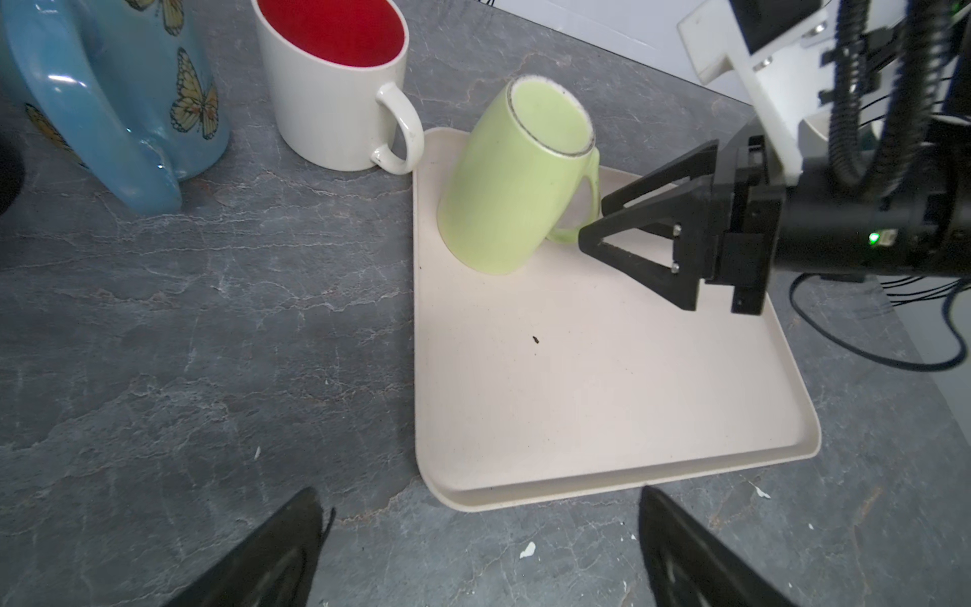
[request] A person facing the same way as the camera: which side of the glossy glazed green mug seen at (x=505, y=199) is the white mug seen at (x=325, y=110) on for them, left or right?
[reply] Left.
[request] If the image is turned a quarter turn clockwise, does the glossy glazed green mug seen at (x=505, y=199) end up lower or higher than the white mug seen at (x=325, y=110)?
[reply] Lower.
